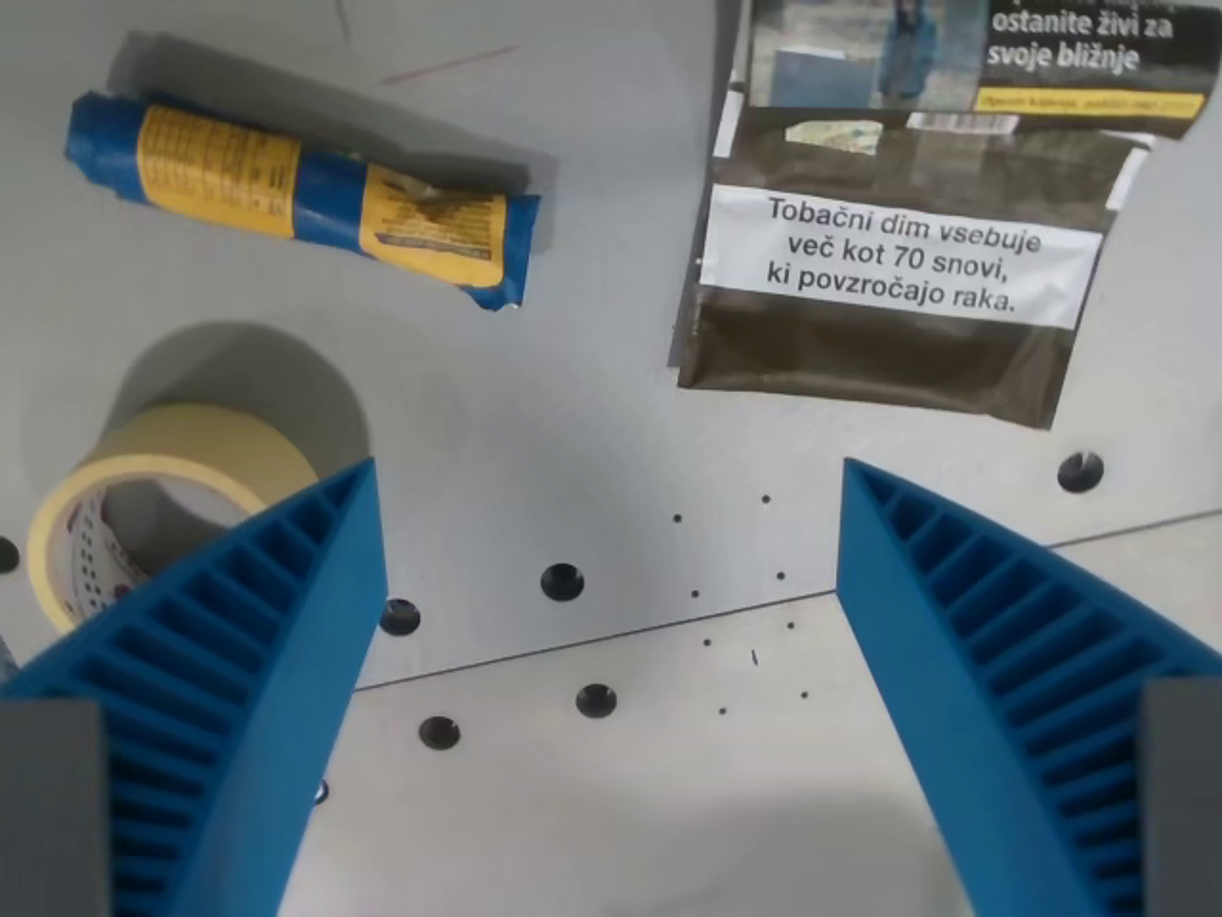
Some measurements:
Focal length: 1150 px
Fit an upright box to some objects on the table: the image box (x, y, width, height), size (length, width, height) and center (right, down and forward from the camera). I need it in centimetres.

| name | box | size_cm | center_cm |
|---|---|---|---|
| blue and yellow wrapper | [65, 94, 473, 215] | [14.8, 3.5, 3.4] | [-10.0, -8.9, 39.2] |
| masking tape roll | [27, 403, 290, 229] | [9.0, 5.5, 5.6] | [-16.5, 1.4, 42.5] |

